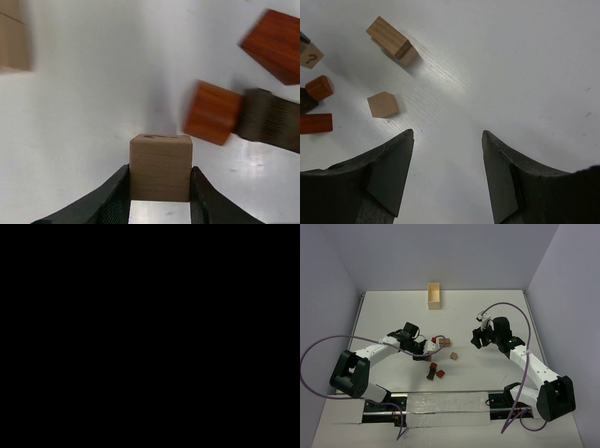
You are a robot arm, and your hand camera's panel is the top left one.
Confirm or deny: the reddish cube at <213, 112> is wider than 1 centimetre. Yes
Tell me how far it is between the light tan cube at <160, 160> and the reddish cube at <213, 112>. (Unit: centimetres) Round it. About 6 centimetres apart.
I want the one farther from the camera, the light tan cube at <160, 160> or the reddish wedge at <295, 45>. The reddish wedge sits farther back.
